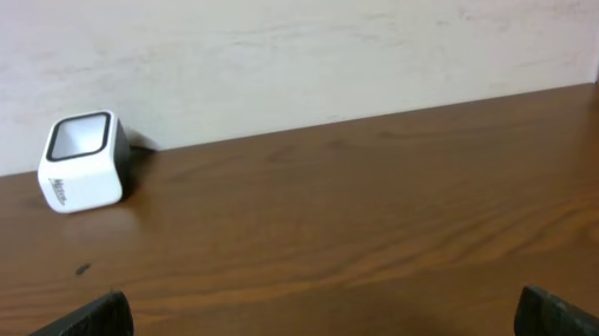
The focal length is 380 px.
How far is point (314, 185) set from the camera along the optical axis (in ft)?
1.507

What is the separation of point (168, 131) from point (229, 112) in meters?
0.099

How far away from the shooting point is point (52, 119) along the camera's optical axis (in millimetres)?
577

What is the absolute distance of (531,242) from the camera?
12.81 inches

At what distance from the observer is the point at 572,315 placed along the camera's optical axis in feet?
0.236

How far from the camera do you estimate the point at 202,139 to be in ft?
1.999

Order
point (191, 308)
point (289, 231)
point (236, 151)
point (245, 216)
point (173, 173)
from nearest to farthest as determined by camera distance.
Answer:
point (191, 308)
point (289, 231)
point (245, 216)
point (173, 173)
point (236, 151)

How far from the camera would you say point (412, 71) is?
581mm

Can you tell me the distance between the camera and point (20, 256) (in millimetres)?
418

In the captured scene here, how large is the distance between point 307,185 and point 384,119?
0.209 metres

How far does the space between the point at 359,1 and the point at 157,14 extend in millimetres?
271

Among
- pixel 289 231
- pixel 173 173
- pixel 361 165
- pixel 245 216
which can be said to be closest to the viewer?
pixel 289 231

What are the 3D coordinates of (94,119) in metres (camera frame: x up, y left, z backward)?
(0.063, 0.269, -0.517)

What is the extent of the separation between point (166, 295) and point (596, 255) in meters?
0.365

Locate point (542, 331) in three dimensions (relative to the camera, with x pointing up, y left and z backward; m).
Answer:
(-0.036, -0.054, -0.080)

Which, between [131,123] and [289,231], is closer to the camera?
[289,231]

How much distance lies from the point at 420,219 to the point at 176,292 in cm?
23.9

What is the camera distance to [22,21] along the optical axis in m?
0.515

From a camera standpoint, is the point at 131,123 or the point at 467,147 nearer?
the point at 467,147

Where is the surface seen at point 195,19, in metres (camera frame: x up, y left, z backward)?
(0.199, 0.139, -0.527)

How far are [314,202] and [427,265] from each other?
0.150 m

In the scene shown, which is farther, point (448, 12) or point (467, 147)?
point (448, 12)

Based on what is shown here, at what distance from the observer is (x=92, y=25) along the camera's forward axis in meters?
0.522
